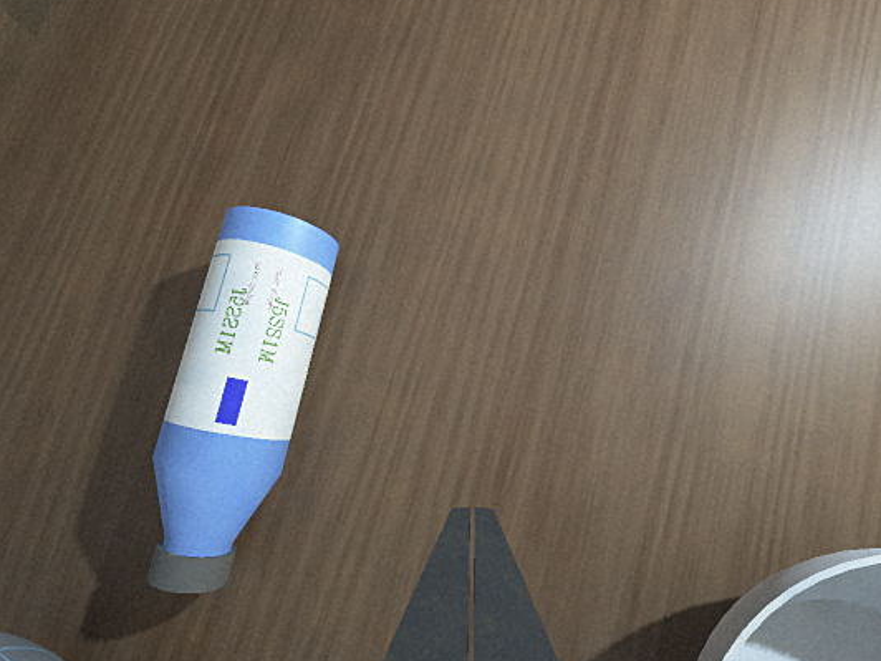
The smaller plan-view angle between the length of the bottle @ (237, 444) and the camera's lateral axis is 78°.
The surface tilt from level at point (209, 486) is 34°.
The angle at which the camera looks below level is 75°.
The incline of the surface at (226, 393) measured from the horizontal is 20°.
